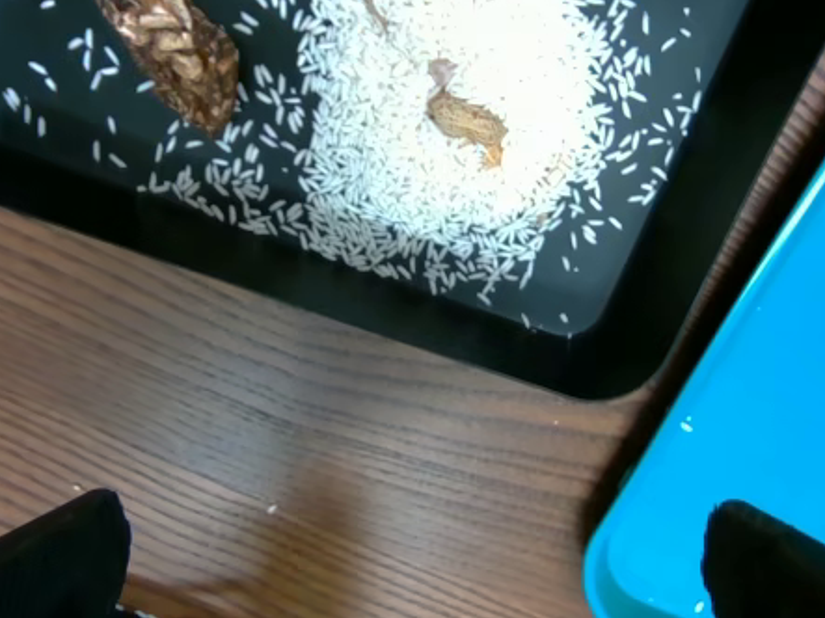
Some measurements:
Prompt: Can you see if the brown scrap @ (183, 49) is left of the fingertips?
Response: yes

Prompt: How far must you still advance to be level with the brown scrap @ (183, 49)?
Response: Roughly 13.4 cm ahead of the tips.

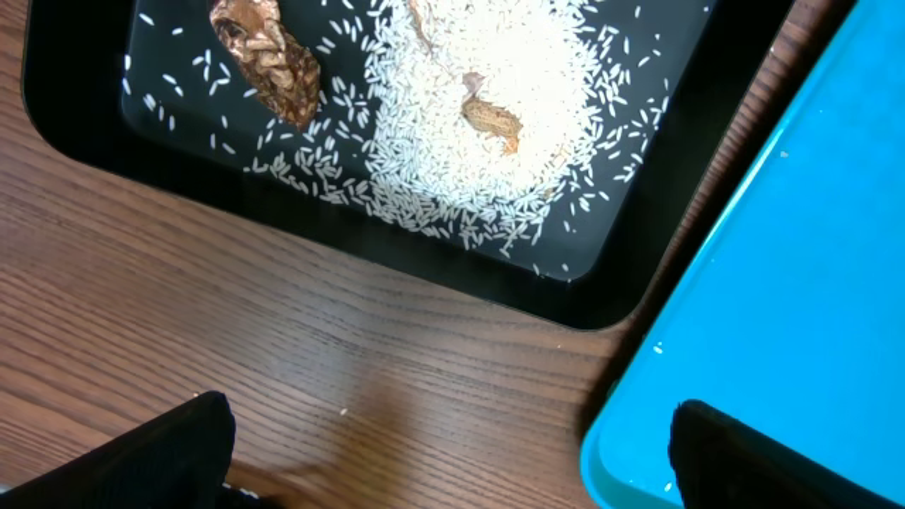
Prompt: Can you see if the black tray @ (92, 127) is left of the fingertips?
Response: yes

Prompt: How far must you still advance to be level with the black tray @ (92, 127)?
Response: Roughly 13.4 cm ahead of the tips.

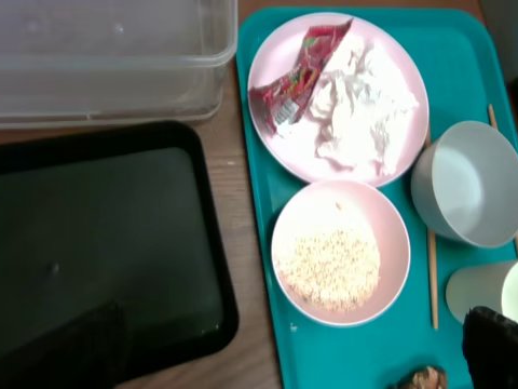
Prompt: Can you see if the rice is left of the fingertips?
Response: no

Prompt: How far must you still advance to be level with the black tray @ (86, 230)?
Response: Roughly 17.6 cm ahead of the tips.

